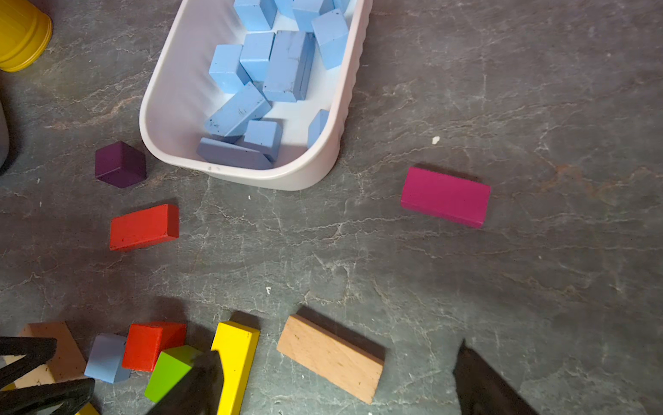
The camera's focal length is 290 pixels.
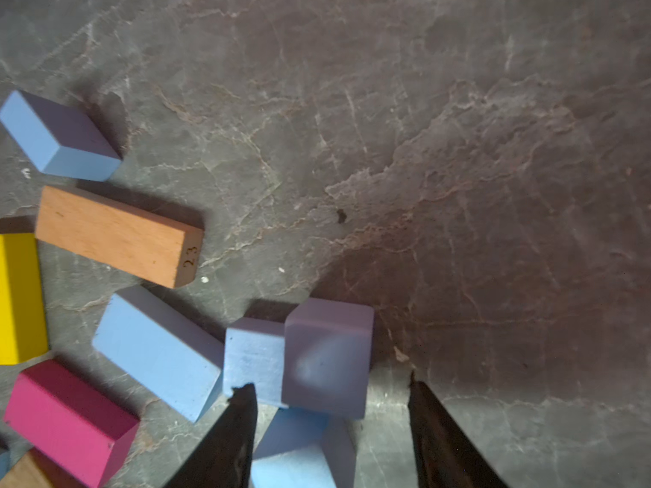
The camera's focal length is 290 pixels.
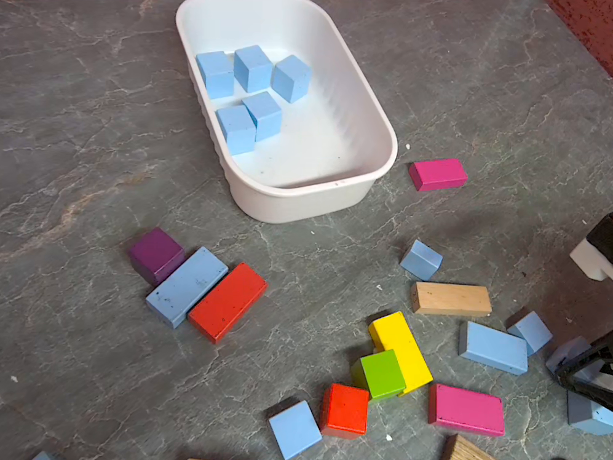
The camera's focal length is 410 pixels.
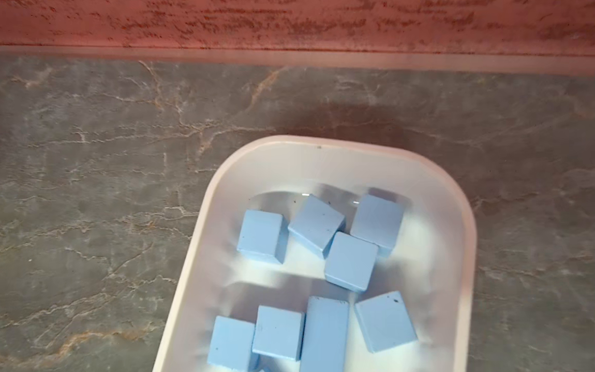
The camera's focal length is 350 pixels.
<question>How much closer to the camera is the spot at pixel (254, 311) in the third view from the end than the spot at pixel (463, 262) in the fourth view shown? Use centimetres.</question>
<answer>6.0</answer>
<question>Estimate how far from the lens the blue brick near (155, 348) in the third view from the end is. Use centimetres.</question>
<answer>12.7</answer>
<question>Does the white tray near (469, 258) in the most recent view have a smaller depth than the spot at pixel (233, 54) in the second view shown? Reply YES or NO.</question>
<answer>NO.</answer>
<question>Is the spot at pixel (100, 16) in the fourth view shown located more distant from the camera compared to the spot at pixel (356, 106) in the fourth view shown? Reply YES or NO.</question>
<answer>YES.</answer>
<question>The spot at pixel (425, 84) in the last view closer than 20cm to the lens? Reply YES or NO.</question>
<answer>NO.</answer>
